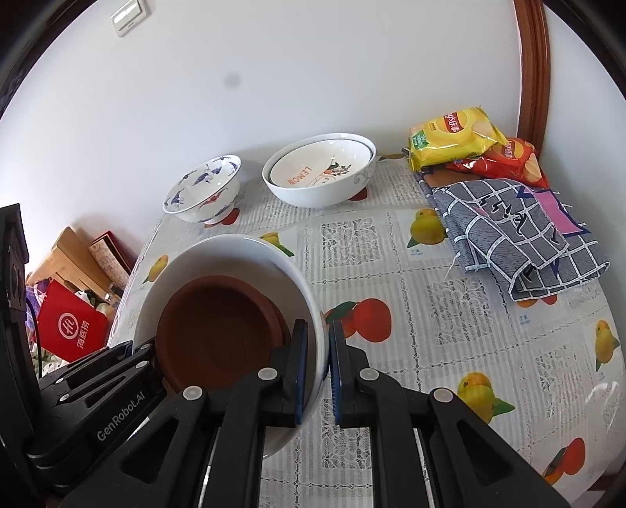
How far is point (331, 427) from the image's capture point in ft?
0.66

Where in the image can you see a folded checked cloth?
(516,242)

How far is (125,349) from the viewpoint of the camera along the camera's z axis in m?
0.12

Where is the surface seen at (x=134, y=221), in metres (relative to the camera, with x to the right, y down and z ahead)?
(-0.577, -0.142, 0.587)

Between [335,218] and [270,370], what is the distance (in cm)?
30.7

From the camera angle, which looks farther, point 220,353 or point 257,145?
point 257,145

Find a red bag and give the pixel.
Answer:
(70, 328)

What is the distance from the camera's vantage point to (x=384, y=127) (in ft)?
1.41

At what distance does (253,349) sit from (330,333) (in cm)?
4.5

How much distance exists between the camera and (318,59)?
1.062 ft

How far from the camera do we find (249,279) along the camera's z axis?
0.453 feet

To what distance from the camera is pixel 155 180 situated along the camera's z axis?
496 mm

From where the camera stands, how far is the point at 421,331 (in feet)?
0.78

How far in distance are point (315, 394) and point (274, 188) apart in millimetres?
319

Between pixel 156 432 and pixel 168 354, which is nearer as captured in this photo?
pixel 156 432

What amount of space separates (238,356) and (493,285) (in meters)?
0.28

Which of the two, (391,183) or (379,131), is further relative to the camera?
(379,131)

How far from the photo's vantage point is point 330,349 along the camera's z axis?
0.308ft

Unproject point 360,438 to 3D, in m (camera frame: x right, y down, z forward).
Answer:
(0.040, 0.165, 0.187)

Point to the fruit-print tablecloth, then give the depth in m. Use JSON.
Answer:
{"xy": [430, 320], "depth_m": 0.242}
